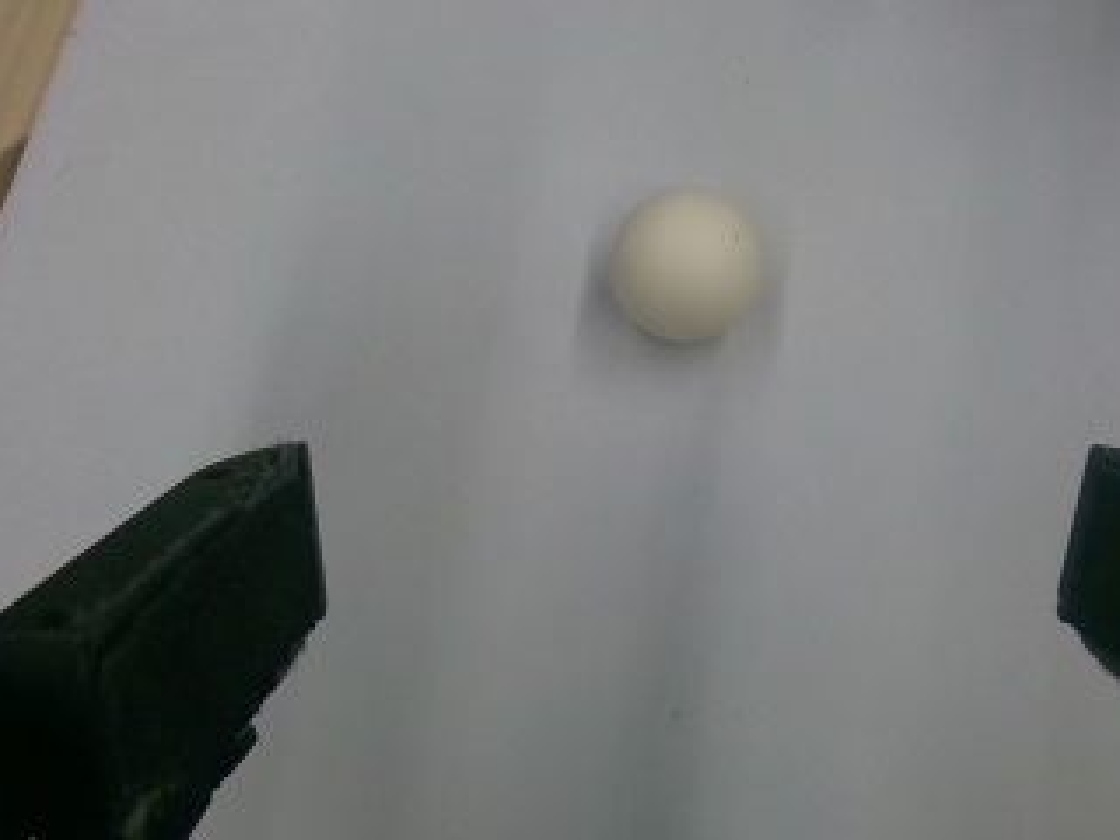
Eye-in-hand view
**Question:** For a two-finger grasp, how wide is the ball @ x=687, y=264?
1. 9mm
2. 88mm
3. 41mm
4. 19mm
**Answer:** 3

